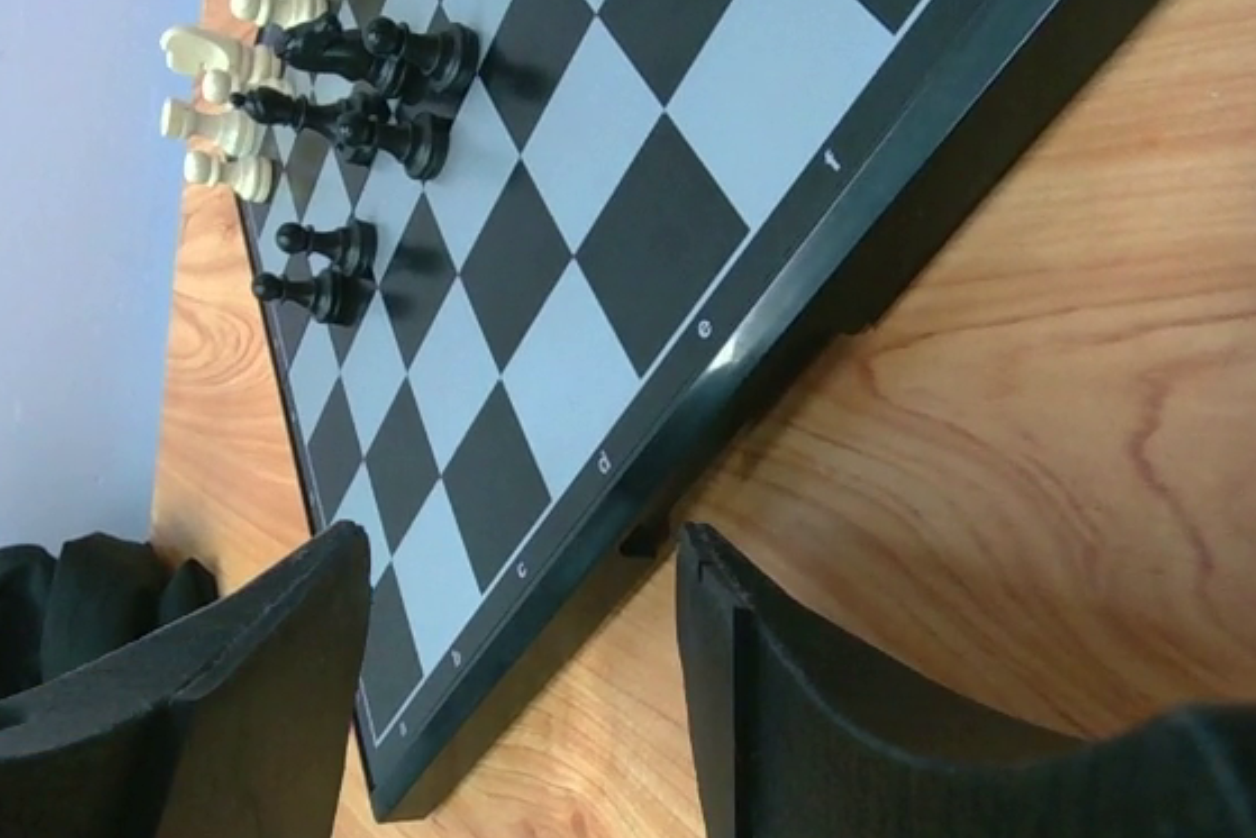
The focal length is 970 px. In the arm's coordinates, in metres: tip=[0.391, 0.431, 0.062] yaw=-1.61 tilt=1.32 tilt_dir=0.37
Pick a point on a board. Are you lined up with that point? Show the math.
Board: pixel (783, 61)
Spot straight below the gripper: (697, 563)
Error right in the picture ~ 0.043 m
Error up in the picture ~ 0.066 m
Picture right, in the arm's axes = (cos(yaw), sin(yaw)) = (cos(-1.61), sin(-1.61)) = (-0.039, -0.999)
Picture up, in the arm's axes = (-sin(yaw), cos(yaw)) = (0.999, -0.039)
Move = error right * picture right + error up * picture up = 0.043 * (-0.039, -0.999) + 0.066 * (0.999, -0.039) = (0.064, -0.046) m
Target = tip + move = (0.391, 0.431) + (0.064, -0.046) = (0.455, 0.385) m
Distance to move = sqrt(0.064**2 + (-0.046)**2) = 0.079 m
Lined up (within 0.02 m)? 0.079 >= 0.02, so no
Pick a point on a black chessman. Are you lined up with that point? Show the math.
Black chessman: pixel (446, 50)
Spot straight below the gripper: (697, 563)
Error right in the picture ~ -0.042 m
Error up in the picture ~ 0.112 m
Picture right, in the arm's axes = (cos(yaw), sin(yaw)) = (cos(-1.61), sin(-1.61)) = (-0.039, -0.999)
Picture up, in the arm's axes = (-sin(yaw), cos(yaw)) = (0.999, -0.039)
Move = error right * picture right + error up * picture up = -0.042 * (-0.039, -0.999) + 0.112 * (0.999, -0.039) = (0.114, 0.038) m
Target = tip + move = (0.391, 0.431) + (0.114, 0.038) = (0.505, 0.469) m
Distance to move = sqrt(0.114**2 + 0.038**2) = 0.120 m
Lined up (within 0.02 m)? 0.120 >= 0.02, so no
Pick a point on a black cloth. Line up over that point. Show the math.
Black cloth: pixel (48, 609)
Spot straight below the gripper: (697, 563)
Error right in the picture ~ -0.328 m
Error up in the picture ~ -0.002 m
Picture right, in the arm's axes = (cos(yaw), sin(yaw)) = (cos(-1.61), sin(-1.61)) = (-0.039, -0.999)
Picture up, in the arm's axes = (-sin(yaw), cos(yaw)) = (0.999, -0.039)
Move = error right * picture right + error up * picture up = -0.328 * (-0.039, -0.999) + (-0.002) * (0.999, -0.039) = (0.011, 0.328) m
Target = tip + move = (0.391, 0.431) + (0.011, 0.328) = (0.402, 0.759) m
Distance to move = sqrt(0.011**2 + 0.328**2) = 0.328 m
Lined up already (within 0.02 m)? 0.328 >= 0.02, so no
